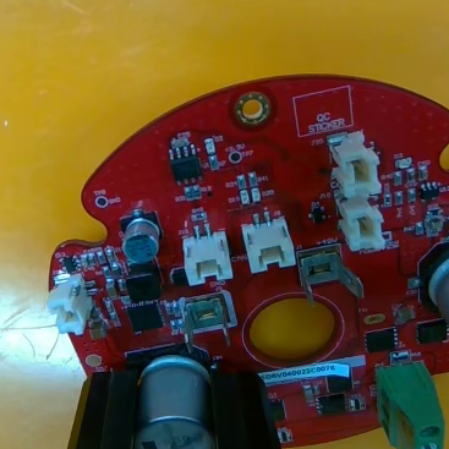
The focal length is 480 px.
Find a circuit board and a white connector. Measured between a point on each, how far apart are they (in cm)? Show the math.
Circuit board: at (201, 222), depth ≈ 8.8 cm
White connector: at (262, 246), depth ≈ 8.5 cm
Gap in the image plane ≈ 1.1 cm
Depth gap = 8.8 - 8.5 = 0.3 cm
Total distance = sqrt(gap in the image plane^2 + depth gap^2) = sqrt(1.1^2 + 0.3^2) = 1.1 cm
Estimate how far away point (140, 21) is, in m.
0.09
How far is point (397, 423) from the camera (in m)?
0.10
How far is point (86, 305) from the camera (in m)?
0.09
